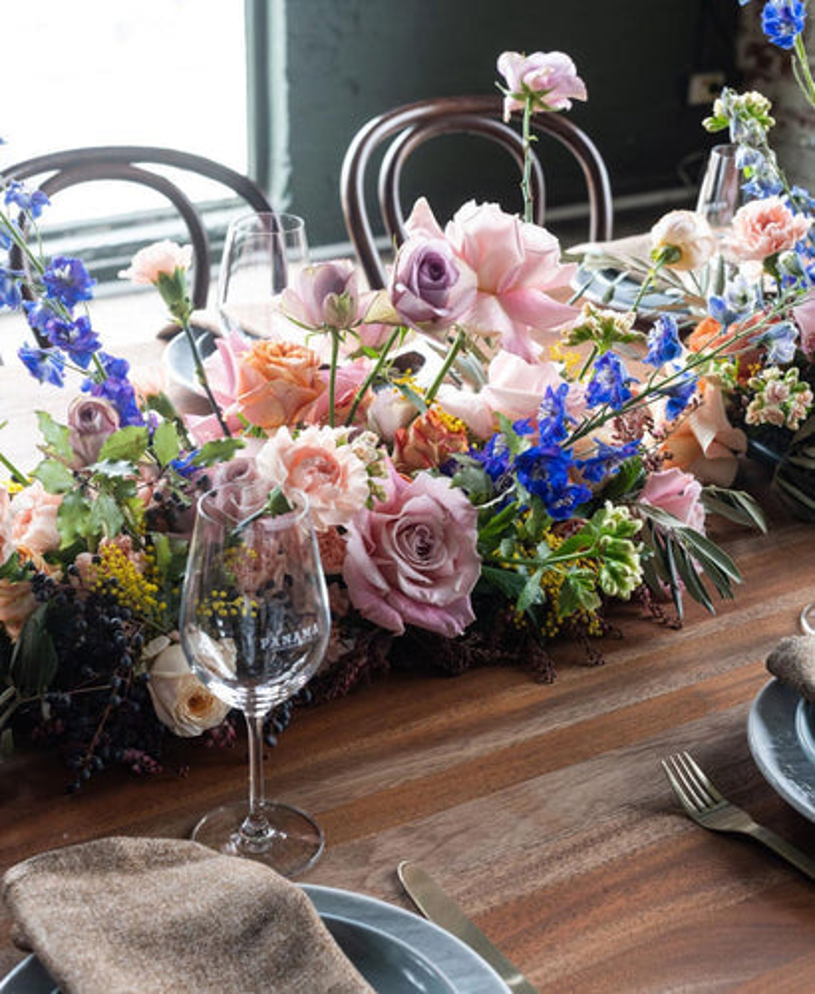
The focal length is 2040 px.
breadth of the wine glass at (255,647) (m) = 0.08
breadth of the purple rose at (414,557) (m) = 0.09
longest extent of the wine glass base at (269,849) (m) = 0.08
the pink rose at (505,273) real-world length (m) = 0.12
